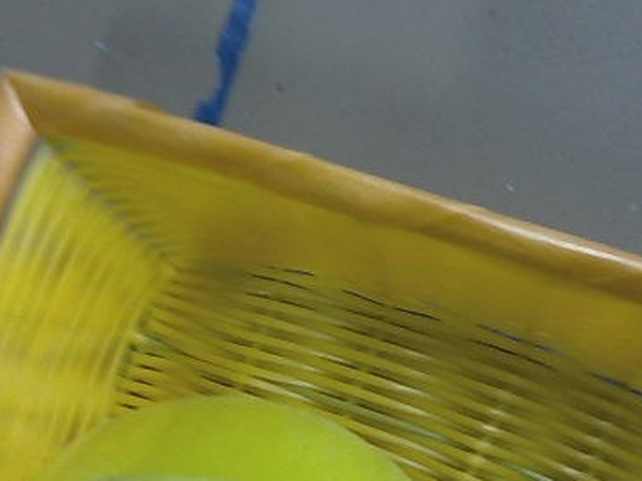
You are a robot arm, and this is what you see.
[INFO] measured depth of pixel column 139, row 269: 270 millimetres
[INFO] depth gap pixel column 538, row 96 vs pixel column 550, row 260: 72 millimetres
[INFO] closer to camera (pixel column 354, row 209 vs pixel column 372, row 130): Pixel column 354, row 209
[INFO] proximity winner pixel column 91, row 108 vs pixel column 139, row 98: Pixel column 91, row 108
